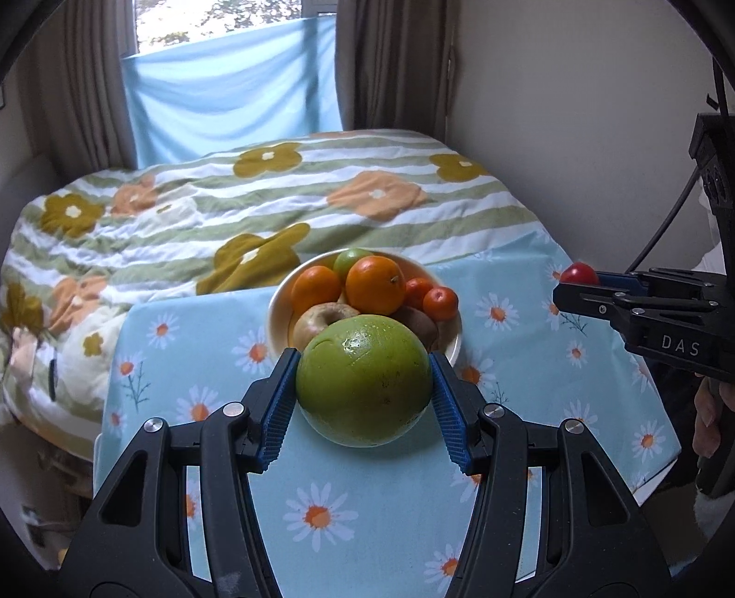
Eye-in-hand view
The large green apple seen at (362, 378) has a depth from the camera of 9.3 centimeters.
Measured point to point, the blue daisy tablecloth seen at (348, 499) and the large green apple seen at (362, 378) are 18.8 centimeters apart.
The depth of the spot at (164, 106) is 89.3 centimeters.
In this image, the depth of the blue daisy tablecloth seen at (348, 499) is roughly 20.6 centimeters.
